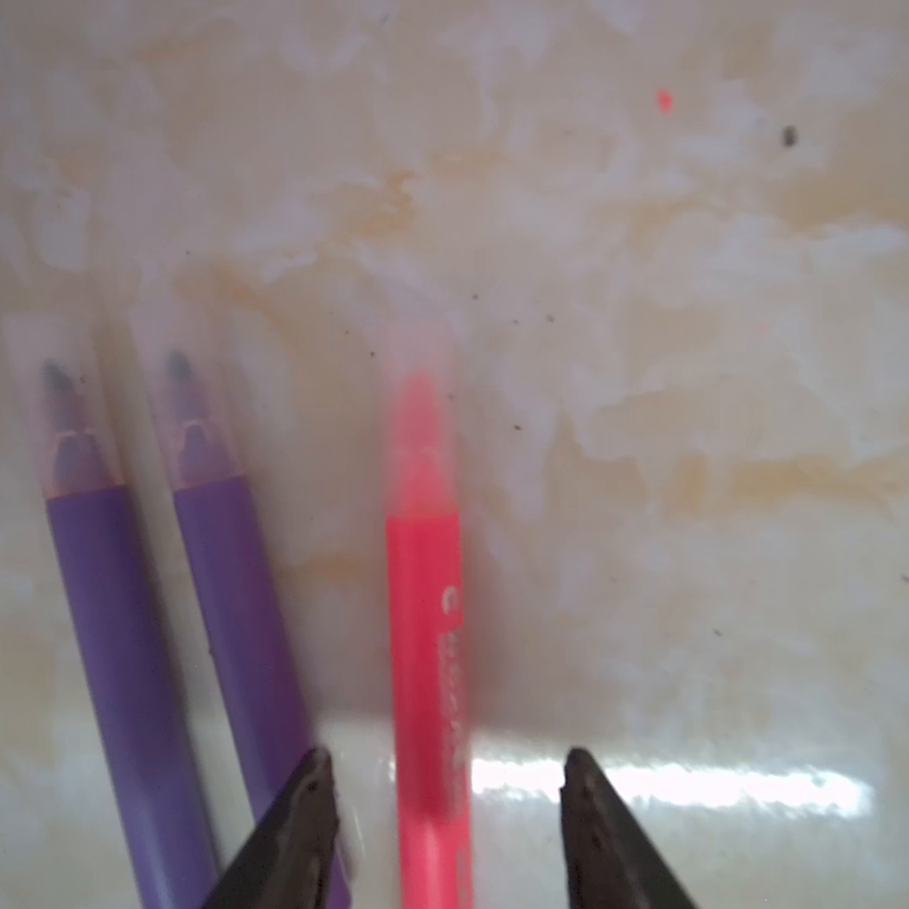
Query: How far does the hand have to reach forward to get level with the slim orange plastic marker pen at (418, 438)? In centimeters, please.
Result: Around 4.4 centimeters forward.
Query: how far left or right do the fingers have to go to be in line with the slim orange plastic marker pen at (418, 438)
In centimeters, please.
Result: Probably 0.4 centimeters left.
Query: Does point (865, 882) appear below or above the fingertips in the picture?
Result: In the picture, point (865, 882) is below the fingertips.
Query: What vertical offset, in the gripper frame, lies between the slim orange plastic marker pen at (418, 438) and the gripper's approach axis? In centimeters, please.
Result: Nudge it 4.2 centimeters up.
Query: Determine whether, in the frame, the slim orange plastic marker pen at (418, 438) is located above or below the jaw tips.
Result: In the frame, the slim orange plastic marker pen at (418, 438) is above the jaw tips.
